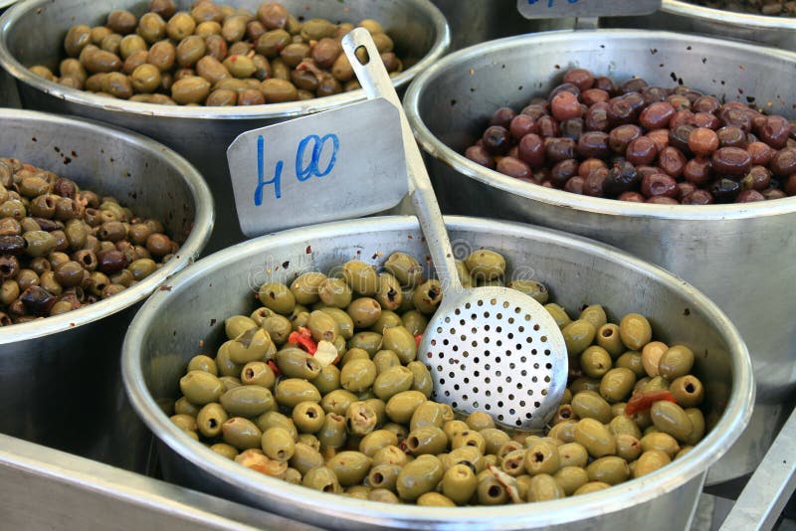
From this vantage point, how far off is the metal ladle seen at (474,320)? Report lengths in inches. -> 28.8
If you measured the handwritten price tag seen at (318,168) with a tape, what would you get along its longest side? Report lengths in inches. -> 3.5
Give an estimate of the distance between the red pepper piece seen at (647,401) and the metal ladle seen at (474,320). Report lengths in inches. -> 3.7
Estimate the actual length of the green olive seen at (247,401). Report lengths in inches. -> 1.0
Tell me the distance between the handwritten price tag seen at (318,168) and the green olive seen at (247,401). Report lengths in inches. -> 5.3
distance from camera to the handwritten price tag seen at (318,168)? Report lengths in inches. -> 29.6
